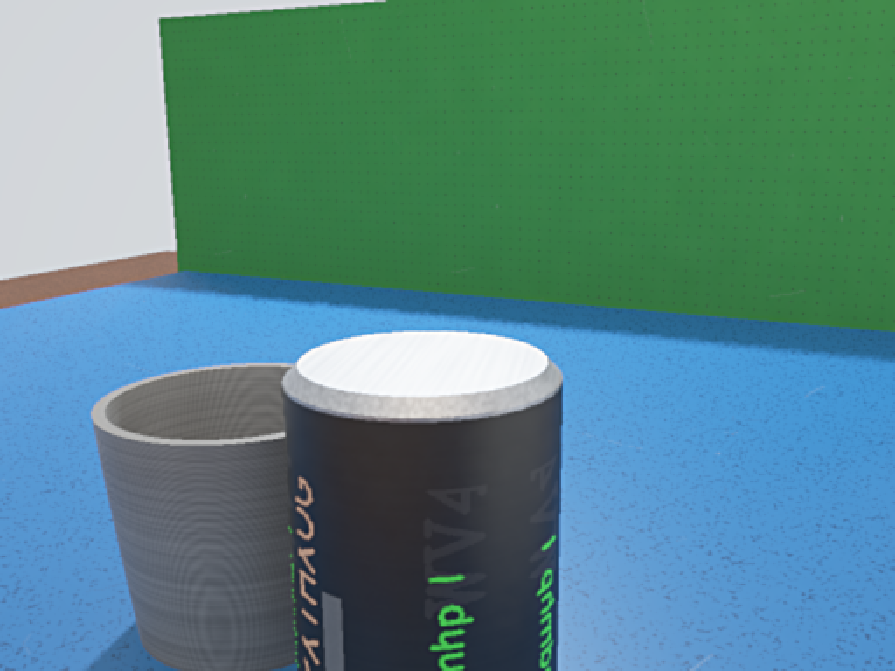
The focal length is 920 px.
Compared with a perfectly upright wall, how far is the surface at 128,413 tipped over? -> About 4 deg
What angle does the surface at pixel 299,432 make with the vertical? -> About 0 deg
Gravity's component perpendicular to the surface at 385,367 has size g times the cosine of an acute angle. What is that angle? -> About 0 deg
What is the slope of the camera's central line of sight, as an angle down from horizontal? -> About 13 deg
